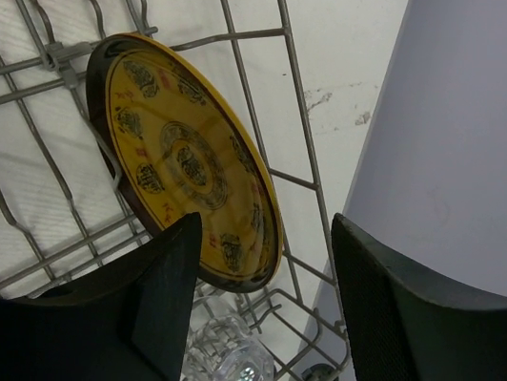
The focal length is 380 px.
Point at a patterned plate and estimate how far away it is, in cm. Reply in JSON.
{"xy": [189, 158], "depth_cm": 20.6}
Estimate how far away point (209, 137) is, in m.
0.183
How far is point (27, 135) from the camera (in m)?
0.219
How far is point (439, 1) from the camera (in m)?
0.437
